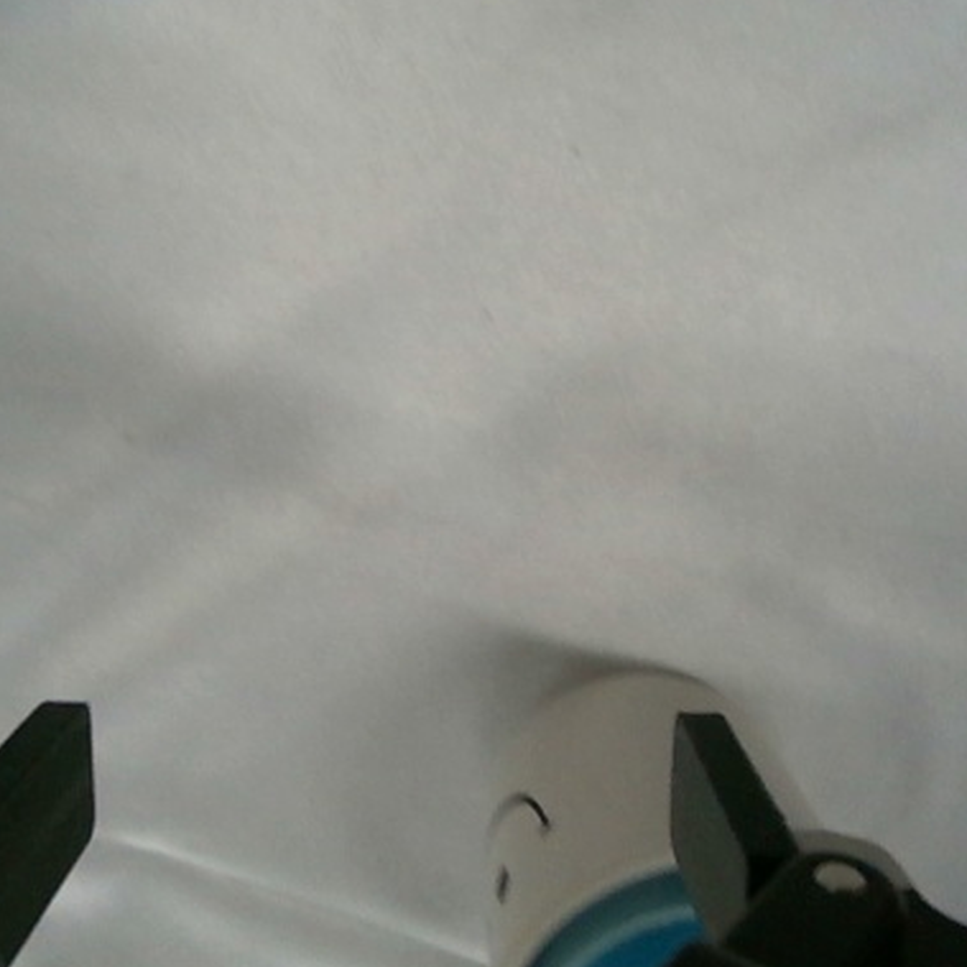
The displacement from the fingertips to the mug @ (590, 807) in the end-effector frame is 43 mm to the right, 40 mm down and 57 mm forward.
To line the gripper up with the cloth @ (389, 144) in its own frame, it must move 115 mm up.
To be in line with the blue cup @ (646, 947), the fingertips should slide 49 mm to the right.
Only counting the approach direction, the blue cup @ (646, 947) is forward of the fingertip plane by 21 mm.
Ignoring sideways offset, the cloth @ (389, 144) is ahead of the fingertips along the gripper's axis by 96 mm.
The TCP, moving up or down in the tool frame to center on the blue cup @ (646, 947), needs to go 49 mm down.
